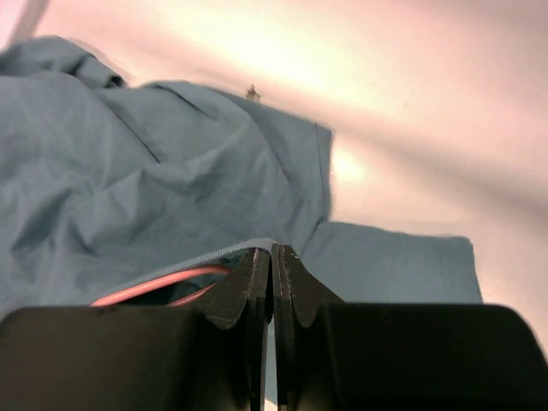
| depth at the spot at pixel <98, 295> | 30 centimeters. |
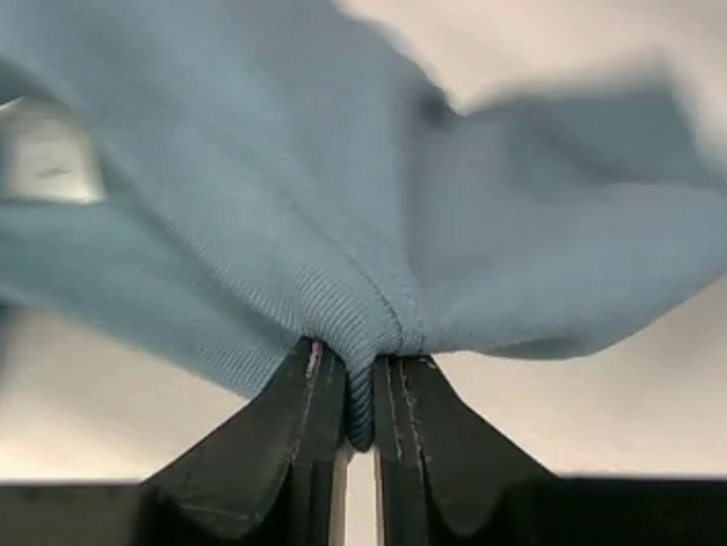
| depth at the spot at pixel <678, 417> | 39 centimeters. |
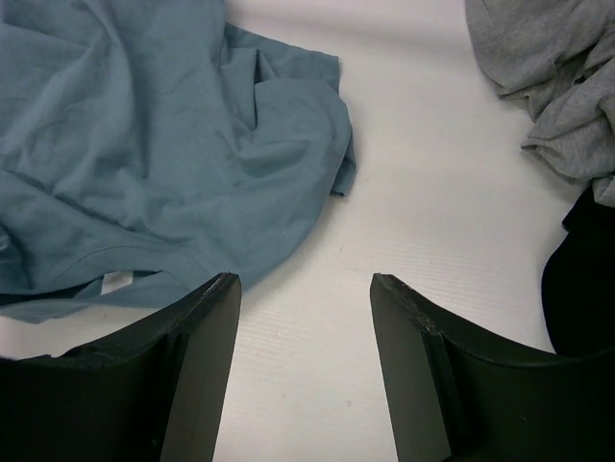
| depth at the spot at pixel <106, 254> | 33 centimeters. |
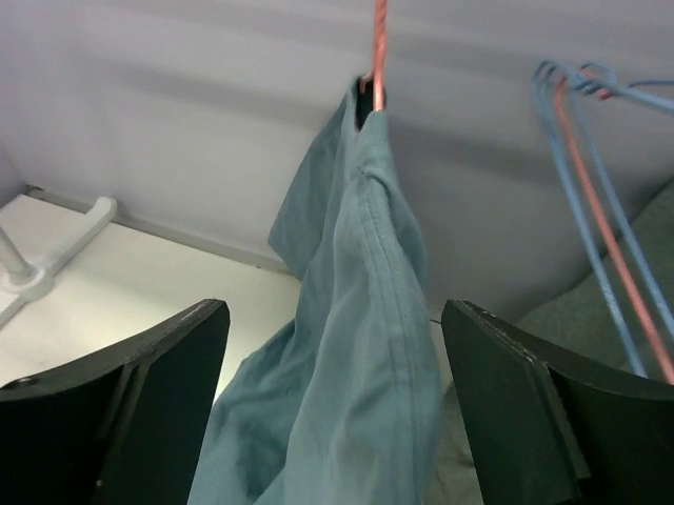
| depth at the spot at pixel <341, 465> | 15 centimeters. |
